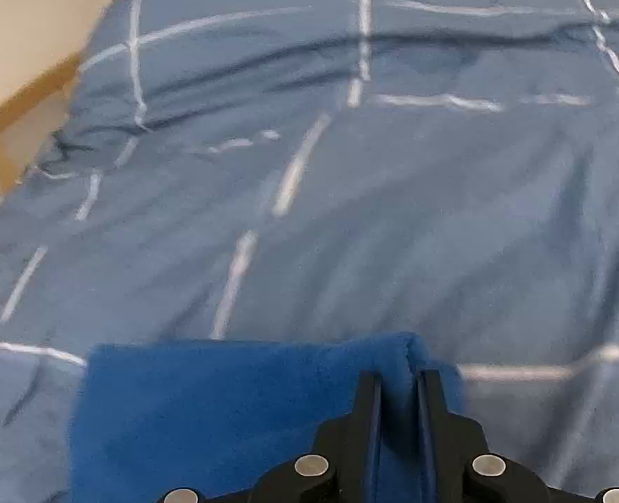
**What depth does the camera see the spot at pixel column 130, row 151 at in centimetres?**
55.9cm

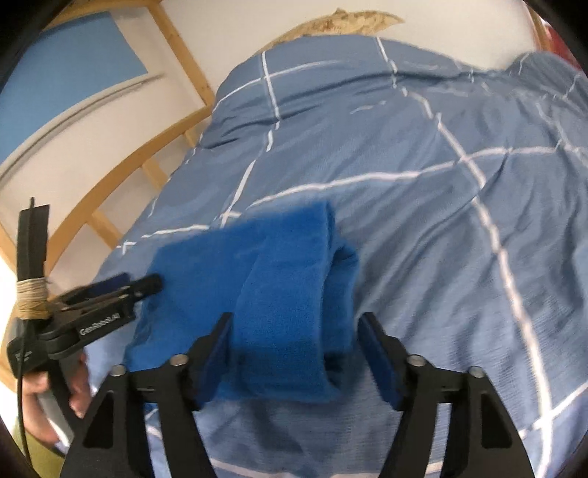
**What depth does the camera see the spot at pixel column 281, row 210 at in centimetres?**
25.6cm

